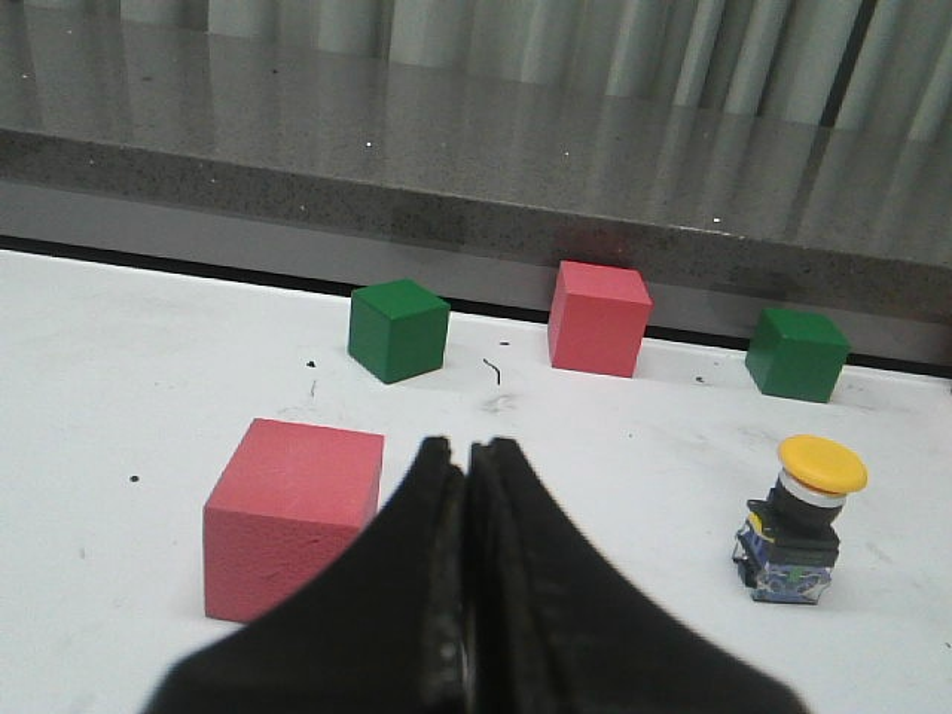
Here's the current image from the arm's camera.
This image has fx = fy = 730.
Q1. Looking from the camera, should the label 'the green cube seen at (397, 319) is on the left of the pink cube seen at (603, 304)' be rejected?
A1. no

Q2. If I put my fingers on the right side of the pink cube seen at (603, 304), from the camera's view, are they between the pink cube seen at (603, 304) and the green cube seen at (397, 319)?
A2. no

